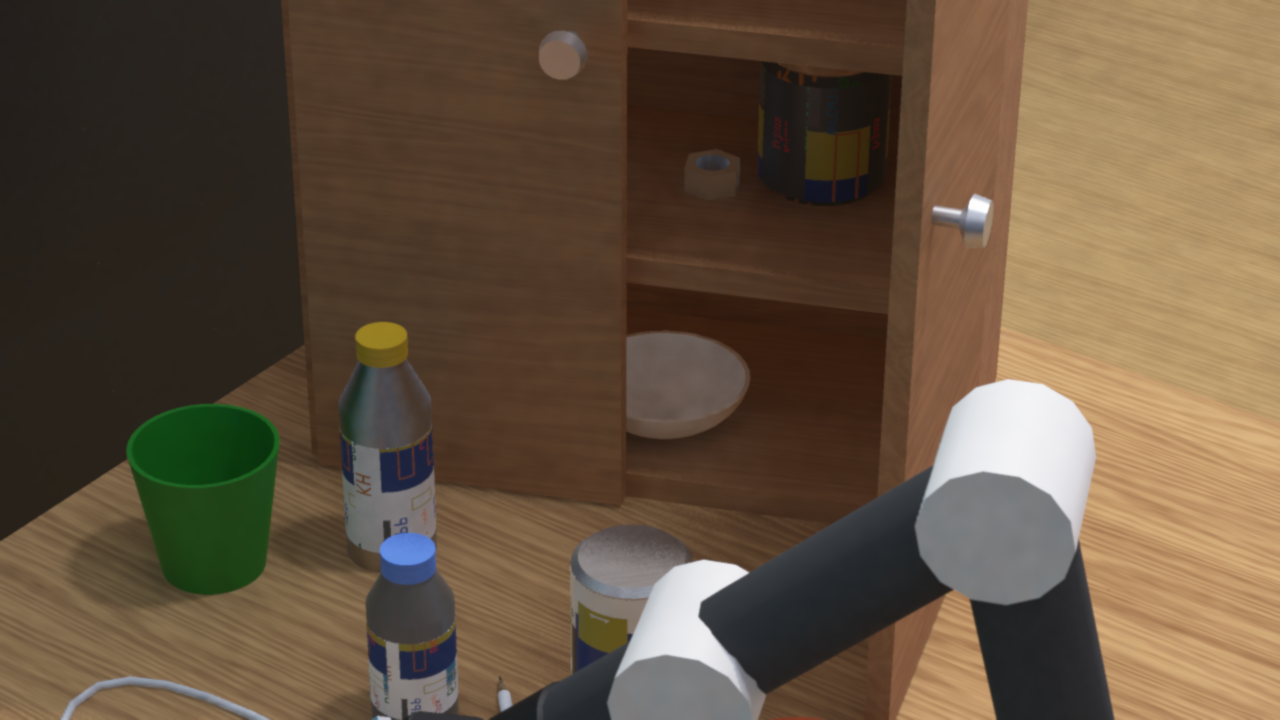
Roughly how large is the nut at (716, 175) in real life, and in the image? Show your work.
True size ≈ 3.3 cm
Opposite edges: (685, 175), (739, 175)
Size in pixels = 739 - 685 = 54 px
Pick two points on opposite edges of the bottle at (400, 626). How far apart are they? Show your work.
True size ≈ 4.8 cm
Opposite edges: (367, 628), (455, 623)
Size in pixels = √((455 - 367)² + (628 - 623)²) = 88 px
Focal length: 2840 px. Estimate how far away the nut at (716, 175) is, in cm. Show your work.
Depth = focal length · true size / size in pixels = 2840 · 3.3 / 54 = 173.6 cm
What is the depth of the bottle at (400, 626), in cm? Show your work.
Depth = focal length · true size / size in pixels = 2840 · 4.8 / 88 = 154.9 cm
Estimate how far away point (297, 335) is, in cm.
223.0
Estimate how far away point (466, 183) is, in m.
1.671
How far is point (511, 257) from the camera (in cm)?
169.1
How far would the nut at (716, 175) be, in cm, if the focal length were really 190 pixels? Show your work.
Depth = focal length · true size / size in pixels = 190 · 3.3 / 54 = 11.6 cm
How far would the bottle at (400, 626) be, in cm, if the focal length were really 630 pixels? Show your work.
Depth = focal length · true size / size in pixels = 630 · 4.8 / 88 = 34.4 cm
